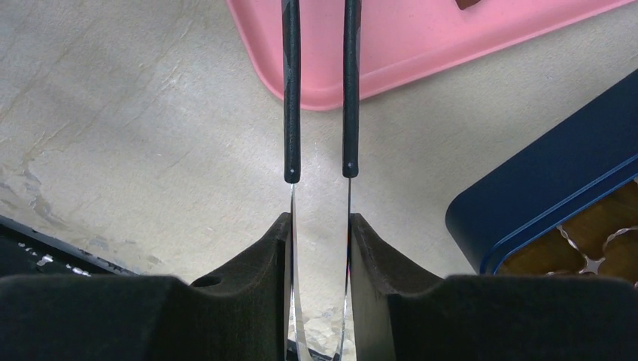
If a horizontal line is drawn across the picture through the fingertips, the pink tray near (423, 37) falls above it.
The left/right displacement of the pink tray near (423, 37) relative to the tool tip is 53 mm right.
